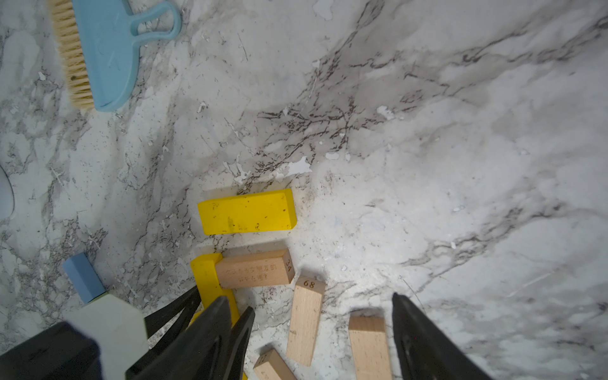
<question>Give me the side offset to the blue block at (79, 269), measured from the fingertips.
Options: right: 30.2 centimeters | left: 30.2 centimeters</question>
<answer>left: 30.2 centimeters</answer>
<question>I need the distance from the fingertips to the yellow block at (262, 211).
Options: 9.6 centimeters | 5.4 centimeters</question>
<answer>9.6 centimeters</answer>
<question>How far is the blue block at (79, 269) in front of your fingers, counting only the gripper's forward direction?
Options: 14.2 centimeters | 7.3 centimeters</question>
<answer>14.2 centimeters</answer>
